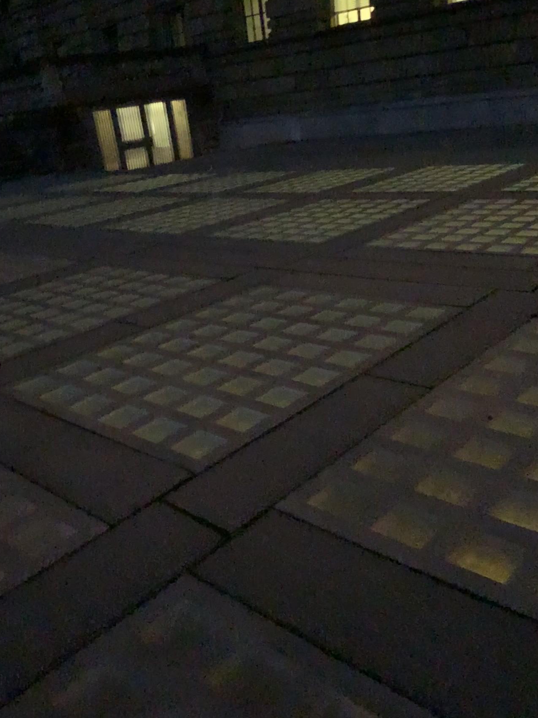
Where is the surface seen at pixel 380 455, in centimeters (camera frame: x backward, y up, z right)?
(-262, -37, 43)

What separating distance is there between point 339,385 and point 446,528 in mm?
1200

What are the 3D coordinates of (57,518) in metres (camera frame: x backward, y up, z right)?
(-2.44, -0.58, -0.77)

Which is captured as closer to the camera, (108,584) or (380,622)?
(380,622)

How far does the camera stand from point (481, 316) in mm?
3907

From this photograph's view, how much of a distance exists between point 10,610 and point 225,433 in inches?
46.6

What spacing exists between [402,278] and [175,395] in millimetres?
2143

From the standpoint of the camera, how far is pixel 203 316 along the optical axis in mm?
4532

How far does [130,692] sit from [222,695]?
0.76 feet

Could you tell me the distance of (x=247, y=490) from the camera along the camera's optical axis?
2.49m

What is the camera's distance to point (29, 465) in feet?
9.37

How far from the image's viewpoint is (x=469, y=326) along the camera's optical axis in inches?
149

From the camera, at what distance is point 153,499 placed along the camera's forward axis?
8.17 feet

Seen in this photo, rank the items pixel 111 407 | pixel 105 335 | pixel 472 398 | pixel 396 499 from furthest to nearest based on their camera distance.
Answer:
pixel 105 335
pixel 111 407
pixel 472 398
pixel 396 499

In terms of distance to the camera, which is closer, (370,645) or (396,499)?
(370,645)

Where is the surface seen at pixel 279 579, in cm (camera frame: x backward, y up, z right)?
(-201, -65, 3)

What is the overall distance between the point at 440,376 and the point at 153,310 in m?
2.33

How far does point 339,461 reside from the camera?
2609mm

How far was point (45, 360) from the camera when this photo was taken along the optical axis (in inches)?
161

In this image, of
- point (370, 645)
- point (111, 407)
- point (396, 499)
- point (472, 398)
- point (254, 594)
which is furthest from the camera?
point (111, 407)

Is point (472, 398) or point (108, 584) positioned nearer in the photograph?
point (108, 584)

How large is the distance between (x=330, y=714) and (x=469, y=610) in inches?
18.9

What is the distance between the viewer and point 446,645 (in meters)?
1.70
